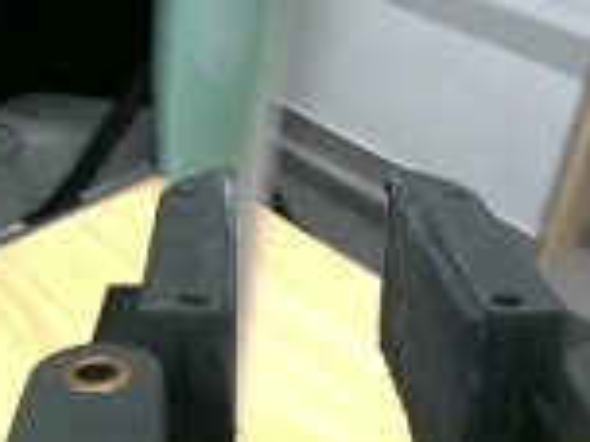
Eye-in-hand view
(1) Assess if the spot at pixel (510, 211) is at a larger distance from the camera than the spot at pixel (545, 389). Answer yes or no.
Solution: Yes.
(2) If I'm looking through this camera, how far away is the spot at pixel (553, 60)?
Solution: The camera is 4.9ft from the spot at pixel (553, 60).
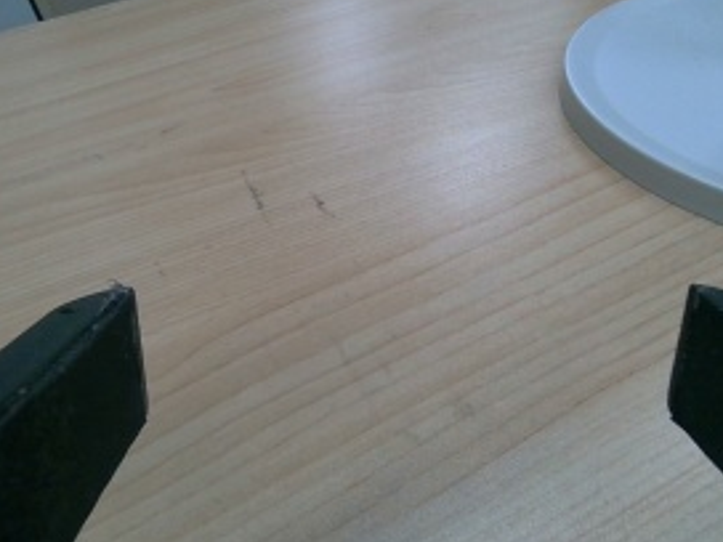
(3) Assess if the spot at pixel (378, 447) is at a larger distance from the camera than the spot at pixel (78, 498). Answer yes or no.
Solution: Yes.
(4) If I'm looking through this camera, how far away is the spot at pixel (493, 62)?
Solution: The camera is 1.0ft from the spot at pixel (493, 62).
